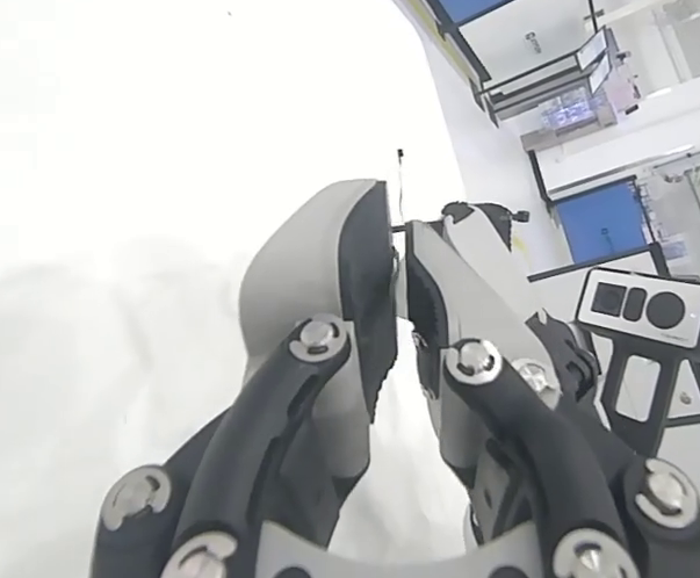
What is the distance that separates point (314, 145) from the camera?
363mm

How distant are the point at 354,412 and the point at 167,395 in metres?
0.14

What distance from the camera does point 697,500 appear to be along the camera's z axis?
7.0 cm

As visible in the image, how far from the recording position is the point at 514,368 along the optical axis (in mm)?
90

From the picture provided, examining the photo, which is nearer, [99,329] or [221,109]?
[99,329]

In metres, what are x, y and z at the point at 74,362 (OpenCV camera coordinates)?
(-0.090, 0.023, 0.186)

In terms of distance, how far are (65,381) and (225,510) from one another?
0.436ft

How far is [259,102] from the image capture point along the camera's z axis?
1.039 ft

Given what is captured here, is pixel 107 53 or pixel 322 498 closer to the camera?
pixel 322 498

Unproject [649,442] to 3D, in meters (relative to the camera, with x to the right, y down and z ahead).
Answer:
(0.143, 0.072, 0.247)

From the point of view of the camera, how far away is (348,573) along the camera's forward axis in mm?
67

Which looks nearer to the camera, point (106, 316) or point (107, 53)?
point (106, 316)

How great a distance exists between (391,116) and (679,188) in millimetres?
4692

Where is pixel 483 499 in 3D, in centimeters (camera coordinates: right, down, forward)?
(2.3, 3.5, 9.3)

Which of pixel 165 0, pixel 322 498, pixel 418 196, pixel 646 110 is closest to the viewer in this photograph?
pixel 322 498

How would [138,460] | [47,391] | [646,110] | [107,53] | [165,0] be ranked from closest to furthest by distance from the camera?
1. [47,391]
2. [138,460]
3. [107,53]
4. [165,0]
5. [646,110]

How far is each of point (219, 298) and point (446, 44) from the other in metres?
3.48

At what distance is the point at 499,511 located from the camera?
0.285ft

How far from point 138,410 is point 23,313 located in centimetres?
5.2

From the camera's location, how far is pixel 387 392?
1.184 ft

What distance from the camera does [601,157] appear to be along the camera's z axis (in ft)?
12.41

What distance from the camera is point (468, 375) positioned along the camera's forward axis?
0.09 metres

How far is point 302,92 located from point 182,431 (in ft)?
0.82
